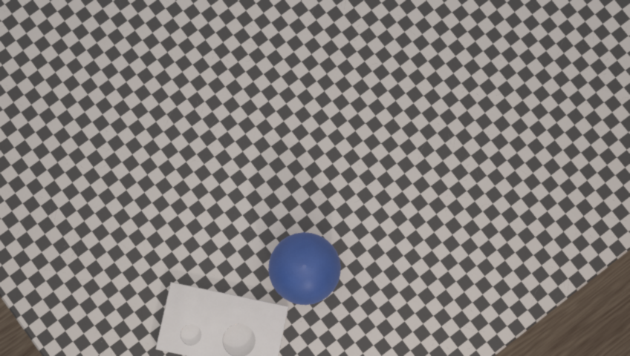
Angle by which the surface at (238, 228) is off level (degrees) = 0 degrees
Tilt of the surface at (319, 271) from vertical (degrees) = 66 degrees
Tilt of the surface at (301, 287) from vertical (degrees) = 56 degrees
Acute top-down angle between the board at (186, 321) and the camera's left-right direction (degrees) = 12 degrees
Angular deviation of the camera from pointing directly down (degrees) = 8 degrees
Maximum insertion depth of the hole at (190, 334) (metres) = 0.005 m
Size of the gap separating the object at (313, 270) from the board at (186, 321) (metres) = 0.011 m
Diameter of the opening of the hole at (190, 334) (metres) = 0.020 m
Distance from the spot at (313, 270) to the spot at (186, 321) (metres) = 0.138 m
